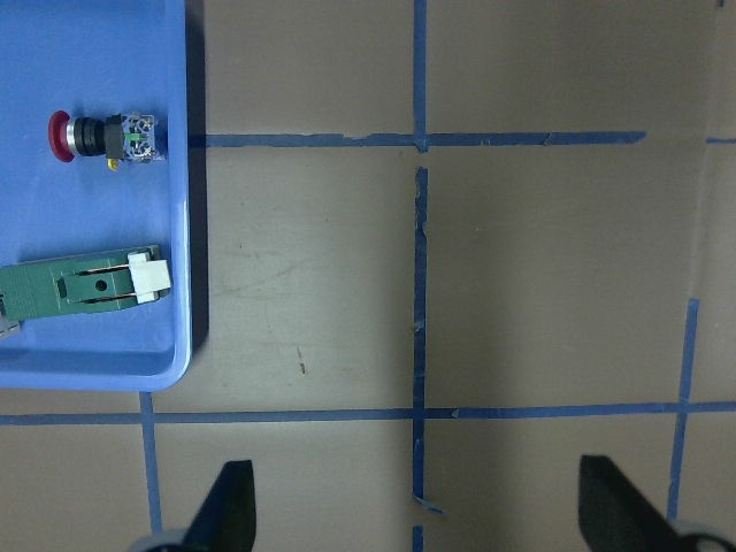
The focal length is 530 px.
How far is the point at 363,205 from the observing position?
44.4 cm

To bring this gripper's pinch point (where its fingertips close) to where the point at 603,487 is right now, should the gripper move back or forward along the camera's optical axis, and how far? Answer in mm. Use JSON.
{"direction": "back", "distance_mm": 31}

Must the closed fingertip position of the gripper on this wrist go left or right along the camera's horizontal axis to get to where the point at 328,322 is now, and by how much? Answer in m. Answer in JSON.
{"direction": "left", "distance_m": 0.049}

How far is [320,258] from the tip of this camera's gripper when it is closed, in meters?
0.305

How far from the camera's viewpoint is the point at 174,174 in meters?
0.406

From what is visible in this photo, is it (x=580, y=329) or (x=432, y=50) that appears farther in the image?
(x=580, y=329)

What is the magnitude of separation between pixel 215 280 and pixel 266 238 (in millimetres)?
56

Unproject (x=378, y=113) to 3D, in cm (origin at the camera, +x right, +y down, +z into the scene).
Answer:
(0.6, -13.3, 43.0)

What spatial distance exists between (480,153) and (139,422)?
0.376 meters

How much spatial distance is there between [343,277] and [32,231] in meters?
0.259

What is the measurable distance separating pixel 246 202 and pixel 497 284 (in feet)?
0.730

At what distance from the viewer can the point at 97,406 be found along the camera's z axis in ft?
1.539

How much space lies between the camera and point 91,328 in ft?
1.488

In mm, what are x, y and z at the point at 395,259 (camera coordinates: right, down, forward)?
(20, -16, 452)

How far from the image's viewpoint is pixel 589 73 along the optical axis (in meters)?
0.428

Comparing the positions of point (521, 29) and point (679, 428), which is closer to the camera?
point (521, 29)

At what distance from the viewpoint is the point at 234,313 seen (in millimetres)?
457

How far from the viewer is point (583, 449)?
48.8 cm

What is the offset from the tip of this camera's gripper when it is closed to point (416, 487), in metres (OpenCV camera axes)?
(0.030, 0.135, 0.331)

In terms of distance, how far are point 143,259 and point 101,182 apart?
82mm

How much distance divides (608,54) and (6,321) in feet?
1.745

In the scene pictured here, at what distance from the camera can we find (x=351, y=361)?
1.535 feet

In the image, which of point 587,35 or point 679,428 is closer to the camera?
point 587,35

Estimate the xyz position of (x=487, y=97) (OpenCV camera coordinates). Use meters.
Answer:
(0.093, -0.146, 0.430)

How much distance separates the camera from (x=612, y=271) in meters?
0.458
